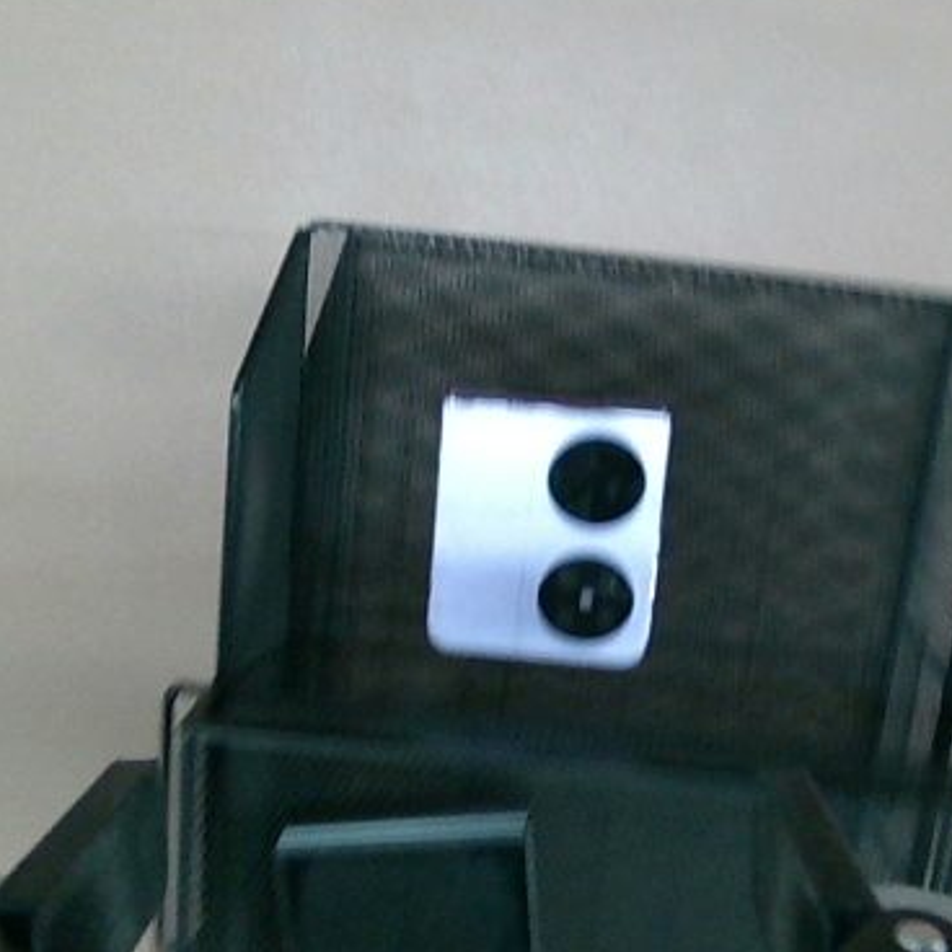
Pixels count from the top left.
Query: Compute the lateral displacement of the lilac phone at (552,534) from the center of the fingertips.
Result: About 1.8 centimeters to the right.
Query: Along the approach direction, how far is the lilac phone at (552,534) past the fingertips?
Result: 16.4 centimeters.
